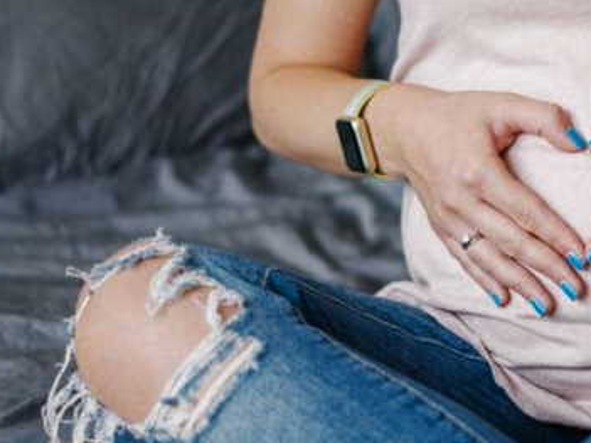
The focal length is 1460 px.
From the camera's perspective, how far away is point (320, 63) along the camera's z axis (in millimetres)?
1197

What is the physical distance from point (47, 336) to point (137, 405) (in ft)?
1.43

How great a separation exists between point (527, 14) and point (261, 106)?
266 mm

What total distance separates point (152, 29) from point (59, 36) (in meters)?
0.11

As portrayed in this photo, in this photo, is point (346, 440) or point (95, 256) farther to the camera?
point (95, 256)

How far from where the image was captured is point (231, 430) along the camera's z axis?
88 cm

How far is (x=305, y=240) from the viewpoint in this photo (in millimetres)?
1582

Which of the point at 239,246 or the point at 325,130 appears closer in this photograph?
the point at 325,130

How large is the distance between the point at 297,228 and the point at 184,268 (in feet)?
2.18

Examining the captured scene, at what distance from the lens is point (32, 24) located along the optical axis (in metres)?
1.78

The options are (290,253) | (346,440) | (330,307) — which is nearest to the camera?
(346,440)

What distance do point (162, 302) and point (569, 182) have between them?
28cm

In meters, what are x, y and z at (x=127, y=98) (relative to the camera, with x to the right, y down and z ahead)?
(-0.20, -0.15, 1.80)

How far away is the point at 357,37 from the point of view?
1207mm

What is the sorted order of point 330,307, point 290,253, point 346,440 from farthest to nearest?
point 290,253, point 330,307, point 346,440

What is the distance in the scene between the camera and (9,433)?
114 centimetres

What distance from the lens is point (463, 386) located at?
0.99 meters

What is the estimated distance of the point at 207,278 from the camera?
37.3 inches

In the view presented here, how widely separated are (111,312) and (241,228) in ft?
2.26

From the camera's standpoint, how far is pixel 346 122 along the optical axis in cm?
107

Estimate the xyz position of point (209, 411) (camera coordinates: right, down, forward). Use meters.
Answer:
(-0.05, 0.11, 0.89)

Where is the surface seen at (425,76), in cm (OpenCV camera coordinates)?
(10, -11, 109)

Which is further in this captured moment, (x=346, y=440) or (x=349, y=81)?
(x=349, y=81)
